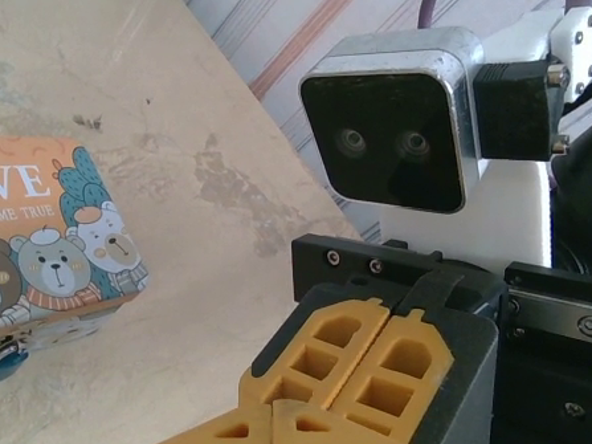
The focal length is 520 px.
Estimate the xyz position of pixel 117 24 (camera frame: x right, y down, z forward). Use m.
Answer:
(-0.220, -0.243, 0.632)

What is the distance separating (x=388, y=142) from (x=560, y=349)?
2.88 inches

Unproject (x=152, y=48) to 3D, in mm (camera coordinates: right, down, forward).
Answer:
(-182, -220, 656)

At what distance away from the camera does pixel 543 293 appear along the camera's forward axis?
0.144m

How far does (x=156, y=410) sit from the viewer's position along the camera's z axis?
14.81 inches

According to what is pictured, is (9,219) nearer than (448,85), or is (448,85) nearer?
(448,85)

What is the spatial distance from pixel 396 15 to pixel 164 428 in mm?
601

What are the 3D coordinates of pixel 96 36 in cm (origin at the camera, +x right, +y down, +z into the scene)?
(-23.0, -21.3, 58.8)

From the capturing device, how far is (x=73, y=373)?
13.70 inches

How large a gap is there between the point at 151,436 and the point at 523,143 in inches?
13.00

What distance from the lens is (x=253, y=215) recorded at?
0.601 m

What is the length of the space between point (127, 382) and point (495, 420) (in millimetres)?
294

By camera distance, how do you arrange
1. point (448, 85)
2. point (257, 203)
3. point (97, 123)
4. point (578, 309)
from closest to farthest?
point (448, 85)
point (578, 309)
point (97, 123)
point (257, 203)

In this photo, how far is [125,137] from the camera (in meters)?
0.524

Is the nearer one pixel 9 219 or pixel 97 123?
pixel 9 219

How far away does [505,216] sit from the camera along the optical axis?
0.154 meters

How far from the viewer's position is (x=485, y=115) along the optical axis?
0.128m

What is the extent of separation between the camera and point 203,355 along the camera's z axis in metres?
0.435

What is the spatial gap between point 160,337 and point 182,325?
0.026 m

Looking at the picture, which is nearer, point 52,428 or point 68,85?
point 52,428

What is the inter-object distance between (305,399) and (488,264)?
0.246 ft

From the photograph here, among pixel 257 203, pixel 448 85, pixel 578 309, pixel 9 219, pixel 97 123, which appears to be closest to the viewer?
pixel 448 85

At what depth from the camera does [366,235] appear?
77.0 cm
